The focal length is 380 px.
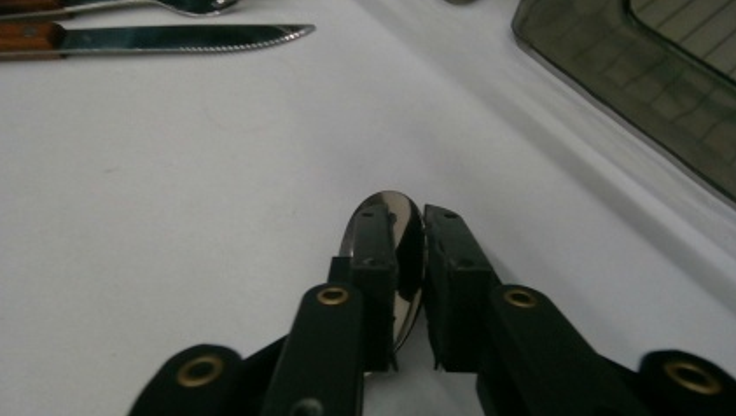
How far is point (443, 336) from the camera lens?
0.075 meters

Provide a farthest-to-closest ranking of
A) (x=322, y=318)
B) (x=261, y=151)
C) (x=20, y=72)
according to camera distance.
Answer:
(x=20, y=72)
(x=261, y=151)
(x=322, y=318)

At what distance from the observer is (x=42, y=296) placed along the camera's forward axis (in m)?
0.120

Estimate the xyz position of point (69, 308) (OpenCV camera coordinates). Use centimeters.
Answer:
(-9.4, 3.2, 11.8)

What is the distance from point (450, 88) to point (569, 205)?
0.201ft

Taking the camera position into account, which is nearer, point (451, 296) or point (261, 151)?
point (451, 296)

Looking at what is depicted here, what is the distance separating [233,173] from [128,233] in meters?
0.040

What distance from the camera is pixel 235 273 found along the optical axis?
0.396ft

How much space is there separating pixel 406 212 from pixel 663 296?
3.26 inches

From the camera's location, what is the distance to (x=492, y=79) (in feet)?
0.484

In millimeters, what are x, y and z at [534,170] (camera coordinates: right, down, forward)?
(57, -13, 131)

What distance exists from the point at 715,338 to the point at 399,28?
0.496ft

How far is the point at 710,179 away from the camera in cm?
12.3

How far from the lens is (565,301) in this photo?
112 millimetres

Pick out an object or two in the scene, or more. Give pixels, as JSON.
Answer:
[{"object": "spoon bowl", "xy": [390, 205]}]

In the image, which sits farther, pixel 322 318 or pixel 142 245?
pixel 142 245

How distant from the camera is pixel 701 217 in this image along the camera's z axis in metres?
0.121

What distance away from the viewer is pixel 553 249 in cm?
11.9
